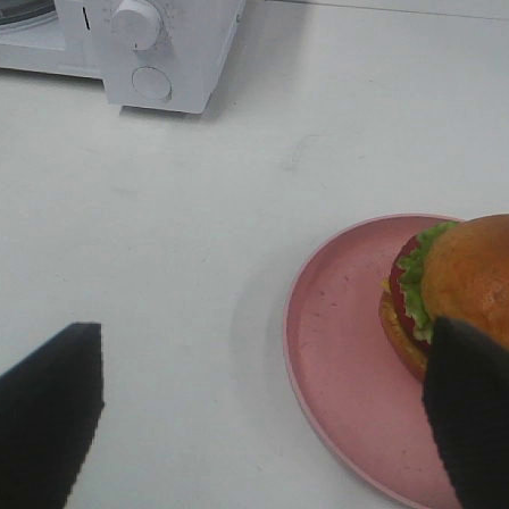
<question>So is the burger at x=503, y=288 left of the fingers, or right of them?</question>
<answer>right</answer>
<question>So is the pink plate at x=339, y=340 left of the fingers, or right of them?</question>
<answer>right</answer>
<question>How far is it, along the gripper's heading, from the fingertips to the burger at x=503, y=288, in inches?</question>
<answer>about 6.5 in</answer>
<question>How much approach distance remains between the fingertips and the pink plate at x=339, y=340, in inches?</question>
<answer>about 8.8 in</answer>
